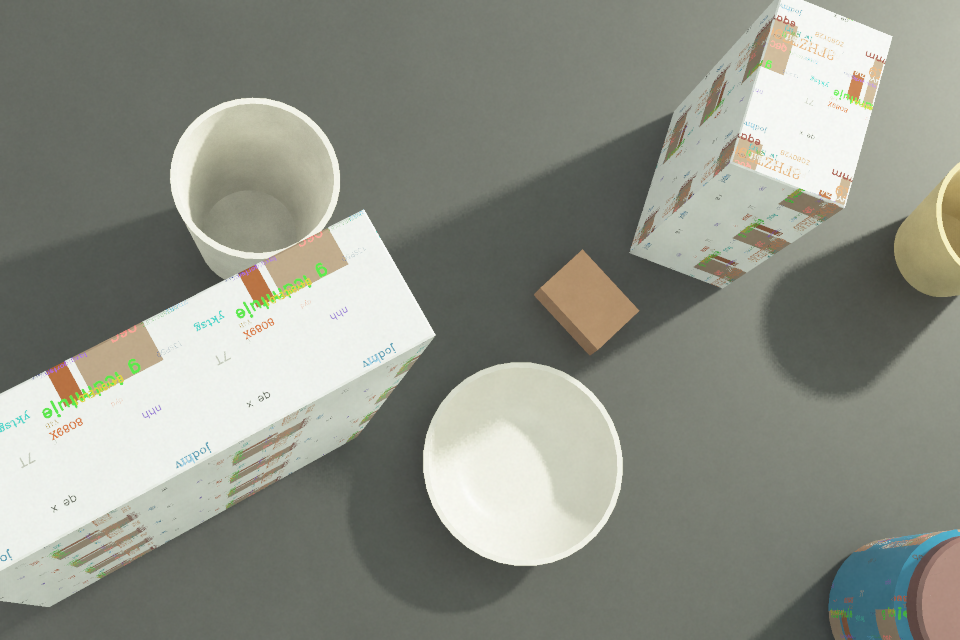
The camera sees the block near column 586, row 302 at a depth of 82 cm.
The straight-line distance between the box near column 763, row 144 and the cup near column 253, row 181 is 28 cm.
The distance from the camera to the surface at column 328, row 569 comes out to 79 cm.
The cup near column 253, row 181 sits 81 cm from the camera.
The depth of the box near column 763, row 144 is 69 cm.
